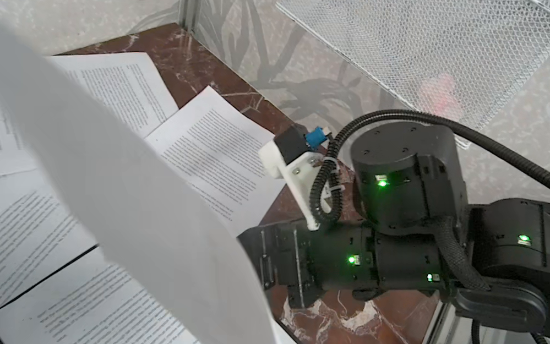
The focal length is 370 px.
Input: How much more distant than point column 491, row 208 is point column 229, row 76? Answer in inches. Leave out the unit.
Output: 18.5
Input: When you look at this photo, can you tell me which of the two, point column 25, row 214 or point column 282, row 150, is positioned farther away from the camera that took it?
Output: point column 25, row 214
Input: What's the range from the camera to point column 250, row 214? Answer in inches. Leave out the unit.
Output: 21.6
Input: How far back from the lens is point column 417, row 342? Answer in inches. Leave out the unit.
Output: 19.7
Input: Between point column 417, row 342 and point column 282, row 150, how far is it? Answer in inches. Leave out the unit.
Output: 13.6
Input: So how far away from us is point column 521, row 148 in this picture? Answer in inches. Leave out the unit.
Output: 20.9
